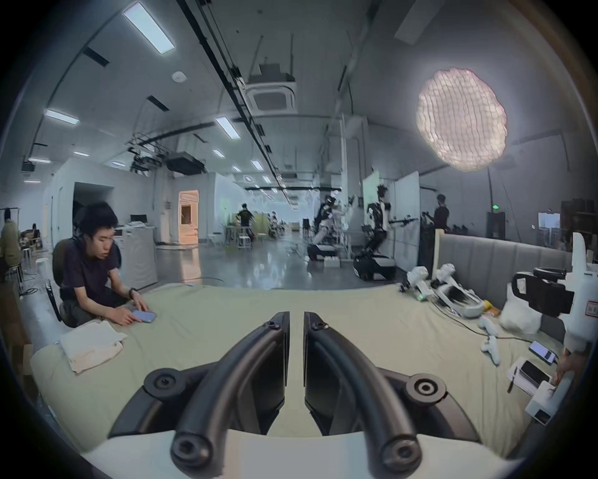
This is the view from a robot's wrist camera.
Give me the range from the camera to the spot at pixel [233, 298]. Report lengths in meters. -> Looks like 0.88m.
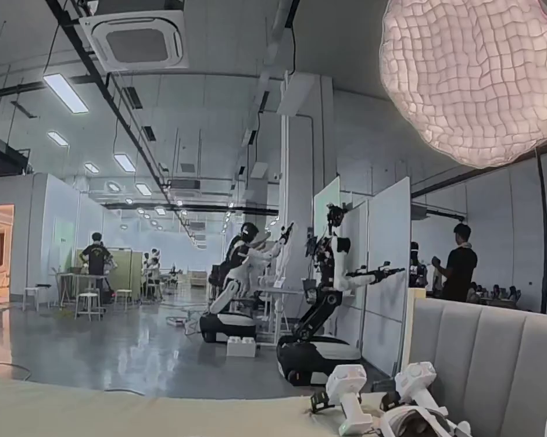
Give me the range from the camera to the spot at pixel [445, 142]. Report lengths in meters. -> Looks like 1.29m.
